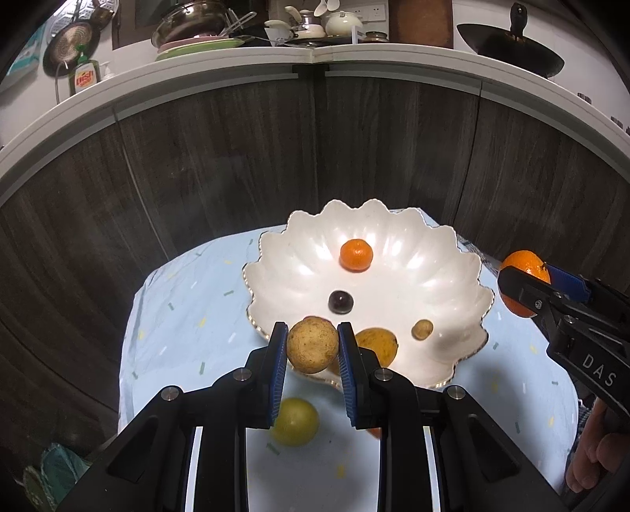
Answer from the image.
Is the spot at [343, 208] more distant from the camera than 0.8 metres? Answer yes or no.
no
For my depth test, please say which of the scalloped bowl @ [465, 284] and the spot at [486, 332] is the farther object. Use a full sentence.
Between the scalloped bowl @ [465, 284] and the spot at [486, 332], the greater distance from the camera belongs to the scalloped bowl @ [465, 284].
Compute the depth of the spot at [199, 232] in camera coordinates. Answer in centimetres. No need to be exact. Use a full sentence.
The spot at [199, 232] appears at a camera distance of 45 centimetres.
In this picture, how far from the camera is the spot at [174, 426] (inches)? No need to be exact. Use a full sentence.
In this image, the depth of the spot at [174, 426] is roughly 2 inches.
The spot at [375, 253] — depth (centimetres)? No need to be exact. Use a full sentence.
In camera coordinates, the spot at [375, 253] has a depth of 35 centimetres.
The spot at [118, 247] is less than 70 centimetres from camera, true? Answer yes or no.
yes
